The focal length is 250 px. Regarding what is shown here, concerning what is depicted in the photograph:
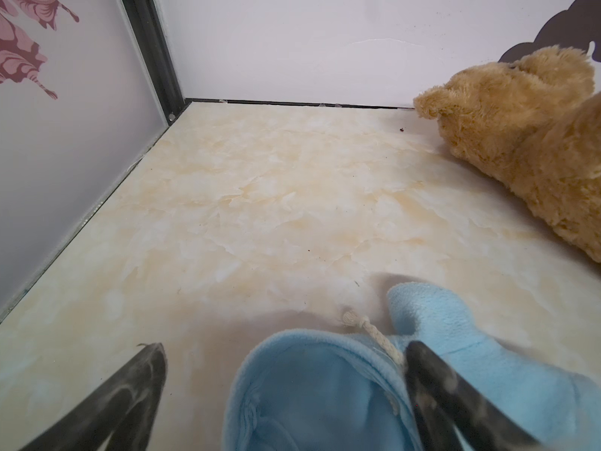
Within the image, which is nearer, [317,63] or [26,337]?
[26,337]

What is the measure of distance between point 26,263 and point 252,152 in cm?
25.7

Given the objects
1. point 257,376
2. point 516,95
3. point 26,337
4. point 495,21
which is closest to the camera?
point 257,376

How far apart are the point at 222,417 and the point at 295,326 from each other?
6.5 centimetres

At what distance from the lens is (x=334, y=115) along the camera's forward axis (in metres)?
0.37

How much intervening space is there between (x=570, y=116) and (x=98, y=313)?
37.6cm

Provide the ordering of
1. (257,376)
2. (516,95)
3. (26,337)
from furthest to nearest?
1. (516,95)
2. (26,337)
3. (257,376)

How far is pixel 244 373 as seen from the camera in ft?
0.45

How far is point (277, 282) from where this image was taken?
199mm

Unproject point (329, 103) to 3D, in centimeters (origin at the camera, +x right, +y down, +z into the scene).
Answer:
(4.8, -19.1, 41.9)

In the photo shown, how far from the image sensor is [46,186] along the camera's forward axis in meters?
0.25

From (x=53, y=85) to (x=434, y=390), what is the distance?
398 millimetres

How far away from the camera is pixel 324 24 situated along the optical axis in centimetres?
35.0

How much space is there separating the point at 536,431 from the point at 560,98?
0.23 m

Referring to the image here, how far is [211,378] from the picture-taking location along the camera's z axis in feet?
0.52

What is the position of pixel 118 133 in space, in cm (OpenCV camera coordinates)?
(-26.0, -12.3, 33.3)

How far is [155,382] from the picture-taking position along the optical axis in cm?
8.2

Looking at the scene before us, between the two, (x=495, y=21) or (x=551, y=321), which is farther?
(x=495, y=21)

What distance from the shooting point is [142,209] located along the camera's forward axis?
245 millimetres

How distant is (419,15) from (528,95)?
7.76 inches

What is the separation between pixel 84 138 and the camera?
0.940ft

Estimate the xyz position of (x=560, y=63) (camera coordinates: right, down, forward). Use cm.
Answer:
(22.2, -13.0, 22.9)

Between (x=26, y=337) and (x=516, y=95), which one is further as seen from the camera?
(x=516, y=95)
